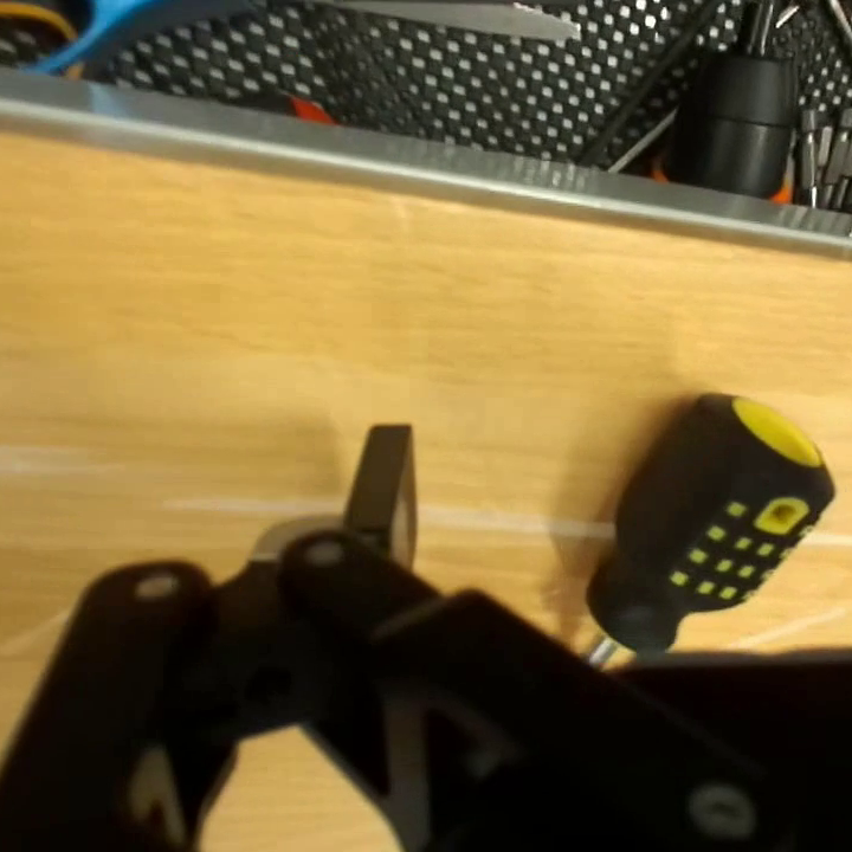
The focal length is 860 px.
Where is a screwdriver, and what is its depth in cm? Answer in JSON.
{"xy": [701, 533], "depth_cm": 18.6}
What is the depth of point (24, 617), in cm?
17.1
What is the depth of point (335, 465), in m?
0.176
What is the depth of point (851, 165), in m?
0.375
